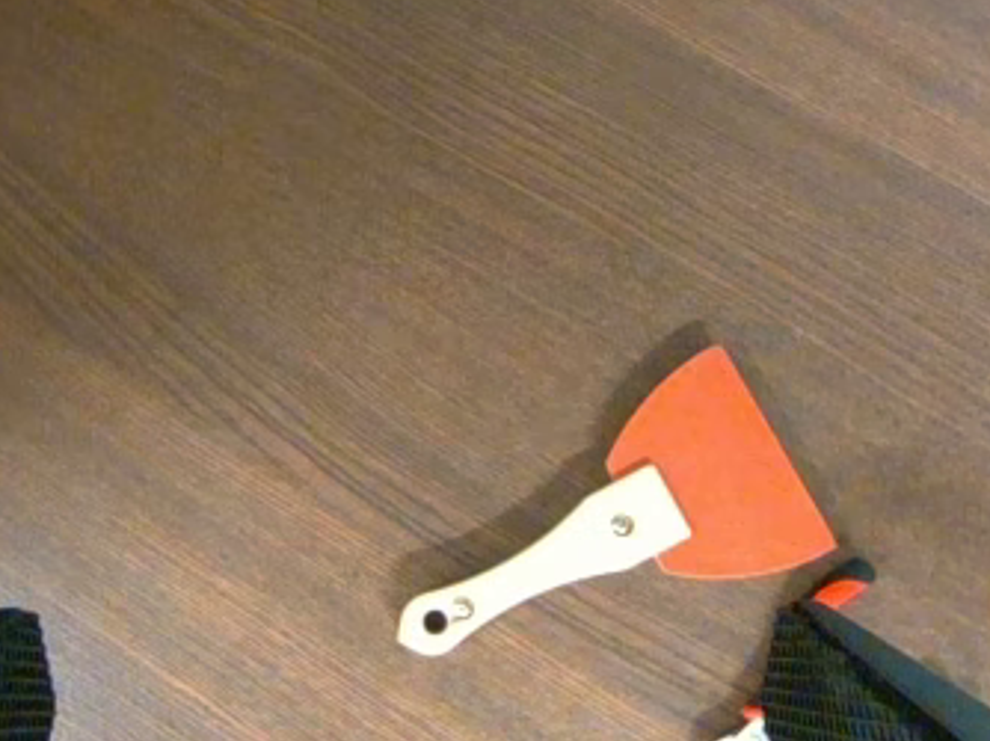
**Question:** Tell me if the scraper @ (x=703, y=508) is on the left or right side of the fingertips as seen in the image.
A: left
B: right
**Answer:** B: right

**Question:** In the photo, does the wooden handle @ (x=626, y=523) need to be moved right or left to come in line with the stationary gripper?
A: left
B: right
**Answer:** A: left

